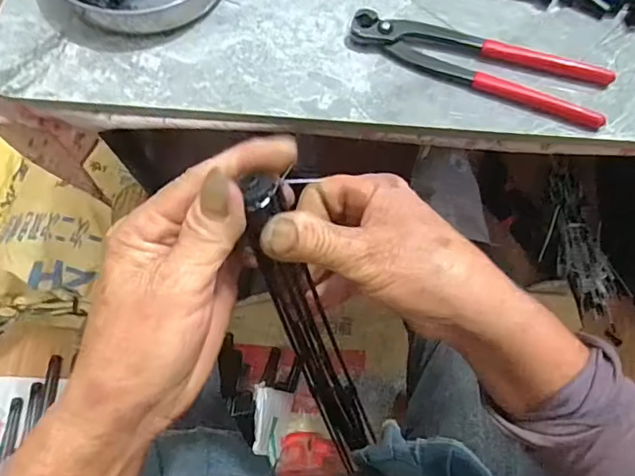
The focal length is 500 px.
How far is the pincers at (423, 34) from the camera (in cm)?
37.4
